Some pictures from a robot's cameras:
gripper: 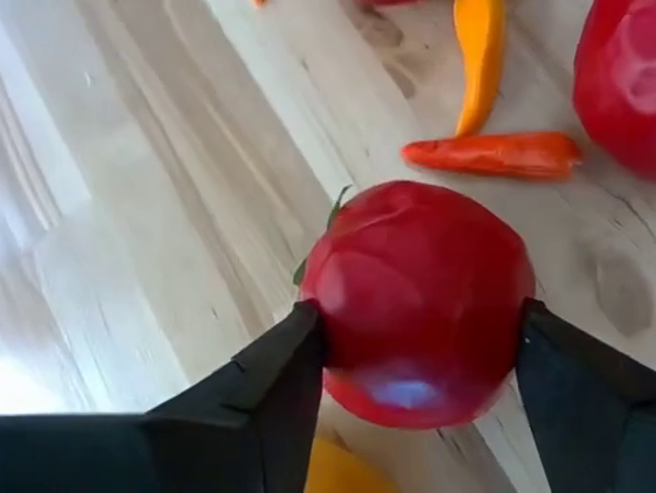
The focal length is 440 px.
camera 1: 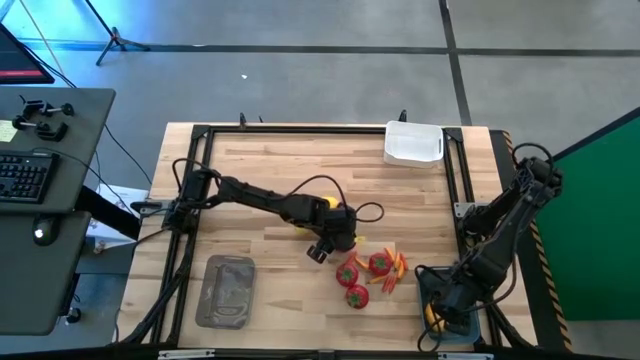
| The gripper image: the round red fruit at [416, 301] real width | 5.0 centimeters |
